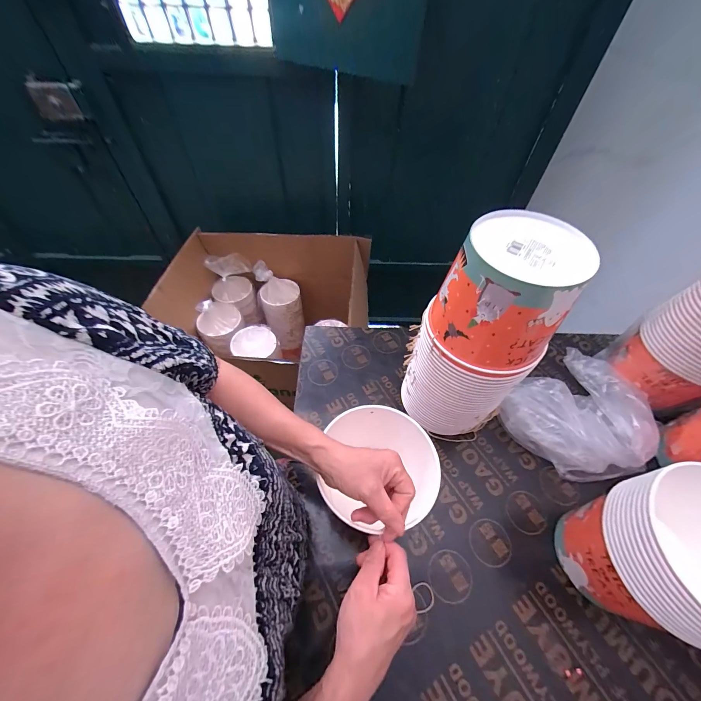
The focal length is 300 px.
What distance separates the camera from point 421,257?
4.716 feet

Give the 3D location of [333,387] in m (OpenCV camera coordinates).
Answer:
(-0.035, 0.076, 0.619)

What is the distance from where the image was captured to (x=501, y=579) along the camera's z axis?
44.0 centimetres

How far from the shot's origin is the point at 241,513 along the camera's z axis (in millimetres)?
232

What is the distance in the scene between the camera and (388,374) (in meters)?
0.641

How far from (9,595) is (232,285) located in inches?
49.56

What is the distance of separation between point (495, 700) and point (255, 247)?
135.9cm

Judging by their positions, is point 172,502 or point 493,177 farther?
point 493,177

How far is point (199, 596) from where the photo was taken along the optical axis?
0.192 metres

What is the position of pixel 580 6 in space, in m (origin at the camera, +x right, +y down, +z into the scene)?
(0.596, -0.893, 0.782)

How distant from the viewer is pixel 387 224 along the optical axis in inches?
51.08

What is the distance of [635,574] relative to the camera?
1.078 ft

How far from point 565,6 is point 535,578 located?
4.273ft

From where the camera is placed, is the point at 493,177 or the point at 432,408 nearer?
the point at 432,408

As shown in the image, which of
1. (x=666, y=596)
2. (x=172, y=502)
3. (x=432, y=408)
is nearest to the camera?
(x=172, y=502)

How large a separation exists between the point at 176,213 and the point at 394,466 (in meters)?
1.540

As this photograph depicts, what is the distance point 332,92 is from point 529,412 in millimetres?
1070

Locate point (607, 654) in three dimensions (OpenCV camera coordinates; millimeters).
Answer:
(340, 401, 398)

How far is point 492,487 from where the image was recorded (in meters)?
0.512

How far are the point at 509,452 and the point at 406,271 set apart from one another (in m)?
1.128

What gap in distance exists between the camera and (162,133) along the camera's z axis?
1.087m

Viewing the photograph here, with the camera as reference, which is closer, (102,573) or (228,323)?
(102,573)

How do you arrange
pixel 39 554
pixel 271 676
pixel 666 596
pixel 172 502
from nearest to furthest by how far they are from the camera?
pixel 39 554 < pixel 172 502 < pixel 271 676 < pixel 666 596
